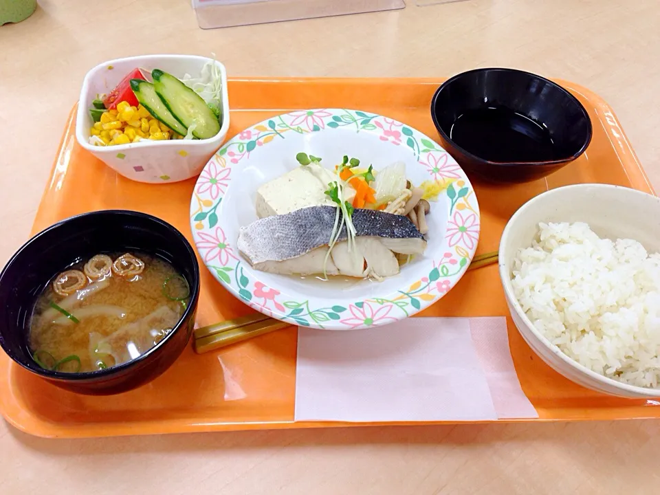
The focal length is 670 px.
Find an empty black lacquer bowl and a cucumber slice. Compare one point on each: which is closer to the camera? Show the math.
Empty black lacquer bowl: pixel (509, 124), depth ≈ 52.2 cm
Cucumber slice: pixel (185, 104), depth ≈ 46.9 cm
Depths: 46.9 < 52.2
Answer: cucumber slice
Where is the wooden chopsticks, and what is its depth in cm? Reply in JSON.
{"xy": [267, 323], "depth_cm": 41.5}
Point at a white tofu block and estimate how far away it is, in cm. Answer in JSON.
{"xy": [294, 191], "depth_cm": 46.2}
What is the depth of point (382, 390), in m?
0.396
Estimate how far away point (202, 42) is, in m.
0.627
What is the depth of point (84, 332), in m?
0.389
